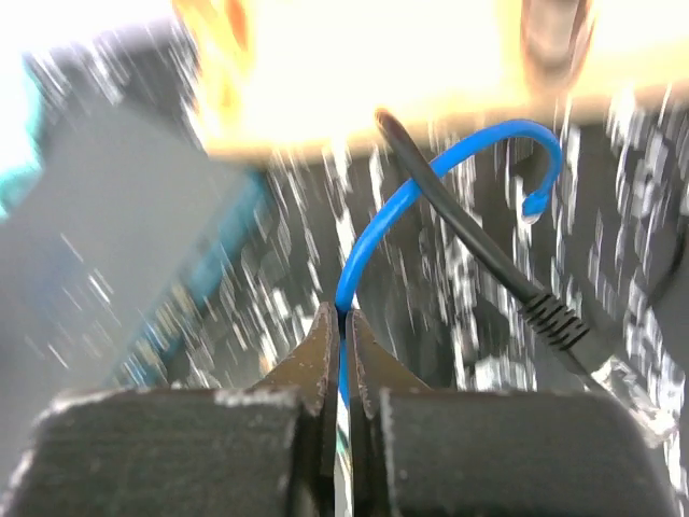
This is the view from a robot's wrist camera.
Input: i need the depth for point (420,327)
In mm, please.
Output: 407 mm
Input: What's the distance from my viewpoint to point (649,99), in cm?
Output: 40.6 cm
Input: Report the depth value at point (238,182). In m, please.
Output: 0.445 m
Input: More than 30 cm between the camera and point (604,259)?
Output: yes
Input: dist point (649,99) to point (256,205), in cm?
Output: 41.1 cm
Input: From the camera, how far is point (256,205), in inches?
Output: 18.4 in
